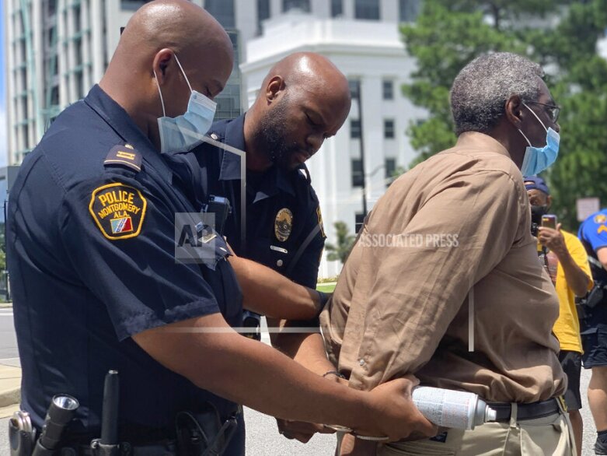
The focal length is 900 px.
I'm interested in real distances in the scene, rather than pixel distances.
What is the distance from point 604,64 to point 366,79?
63.4ft

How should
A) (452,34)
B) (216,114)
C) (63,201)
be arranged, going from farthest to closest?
(452,34), (216,114), (63,201)

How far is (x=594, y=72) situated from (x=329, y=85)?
25.9 metres

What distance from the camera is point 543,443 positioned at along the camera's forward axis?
7.73 feet

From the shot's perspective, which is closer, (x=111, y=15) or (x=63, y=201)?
(x=63, y=201)

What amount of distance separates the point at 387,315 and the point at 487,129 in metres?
0.65

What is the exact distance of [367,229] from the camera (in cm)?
241

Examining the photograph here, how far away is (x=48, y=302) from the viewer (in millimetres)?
1889

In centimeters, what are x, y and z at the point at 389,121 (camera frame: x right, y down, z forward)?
(467, -575, 4884)

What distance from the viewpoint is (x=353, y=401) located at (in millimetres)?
2053

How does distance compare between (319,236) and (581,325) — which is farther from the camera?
(581,325)

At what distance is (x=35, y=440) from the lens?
193 centimetres

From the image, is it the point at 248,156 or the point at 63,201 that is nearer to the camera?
the point at 63,201

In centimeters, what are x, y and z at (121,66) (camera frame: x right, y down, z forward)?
(-41, -37, 206)

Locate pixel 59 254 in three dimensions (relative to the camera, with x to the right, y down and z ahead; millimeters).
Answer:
(-495, 54, 1840)

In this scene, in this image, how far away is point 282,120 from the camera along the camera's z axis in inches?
107

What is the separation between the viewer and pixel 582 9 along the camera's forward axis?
2860 centimetres

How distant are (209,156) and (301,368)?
962 mm

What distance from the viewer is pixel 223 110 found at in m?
2.86

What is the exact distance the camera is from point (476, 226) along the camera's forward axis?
216cm

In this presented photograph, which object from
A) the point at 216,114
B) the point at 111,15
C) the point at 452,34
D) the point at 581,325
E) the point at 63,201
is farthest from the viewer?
the point at 452,34

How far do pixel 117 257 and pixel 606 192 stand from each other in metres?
26.4

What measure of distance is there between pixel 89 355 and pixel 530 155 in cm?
143
